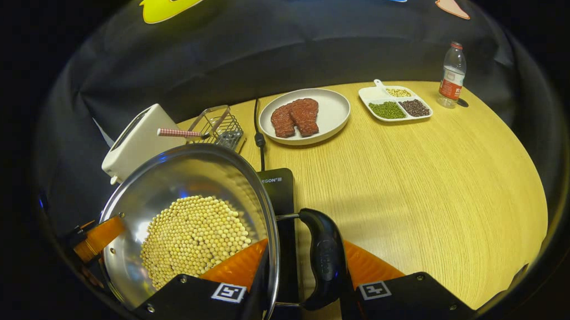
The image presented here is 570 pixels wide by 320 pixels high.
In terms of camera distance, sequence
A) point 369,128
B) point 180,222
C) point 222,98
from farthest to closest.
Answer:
1. point 222,98
2. point 369,128
3. point 180,222

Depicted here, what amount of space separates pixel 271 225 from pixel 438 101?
0.528 metres

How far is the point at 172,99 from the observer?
1.512 feet

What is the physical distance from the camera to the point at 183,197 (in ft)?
0.735

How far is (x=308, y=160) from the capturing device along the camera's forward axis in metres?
0.320

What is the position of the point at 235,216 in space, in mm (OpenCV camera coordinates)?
(-57, 73, 188)

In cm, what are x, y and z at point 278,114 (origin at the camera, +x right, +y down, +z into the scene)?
(-1.7, -12.1, 40.3)

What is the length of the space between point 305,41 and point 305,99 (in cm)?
19.2

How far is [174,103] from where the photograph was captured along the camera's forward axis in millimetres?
475

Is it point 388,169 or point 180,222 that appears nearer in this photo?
point 180,222

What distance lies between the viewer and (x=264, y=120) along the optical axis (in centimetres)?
39.8

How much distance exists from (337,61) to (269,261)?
1.726 ft

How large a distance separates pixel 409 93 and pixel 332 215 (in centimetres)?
41.8

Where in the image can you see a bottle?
(452,76)

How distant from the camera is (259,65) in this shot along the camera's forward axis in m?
0.429

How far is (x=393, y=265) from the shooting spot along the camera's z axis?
15.5cm

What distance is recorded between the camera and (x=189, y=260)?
5.97 inches

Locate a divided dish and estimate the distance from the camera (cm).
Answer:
(394, 103), 34.8 cm

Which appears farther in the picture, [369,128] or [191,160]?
[369,128]
